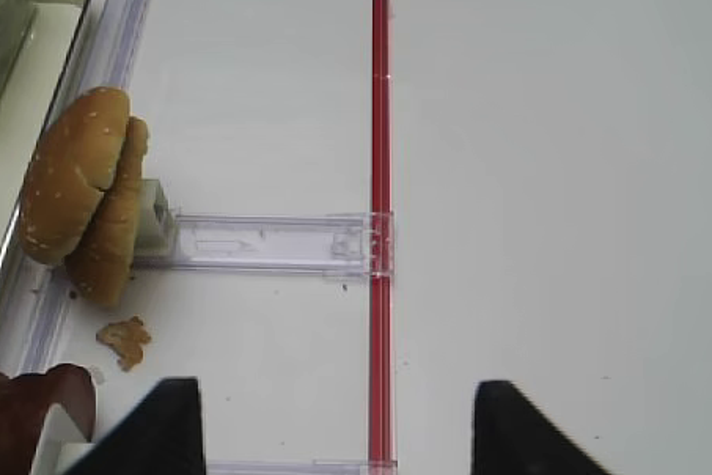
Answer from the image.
The arm's lateral step to align the jaws with the tray stand bun halves is 10.4 centimeters left.
To center on the patties, the arm must translate left.
The gripper's remaining advance to be level with the tray stand bun halves is 20.1 centimeters.
The depth of the patties is 37.0 centimeters.
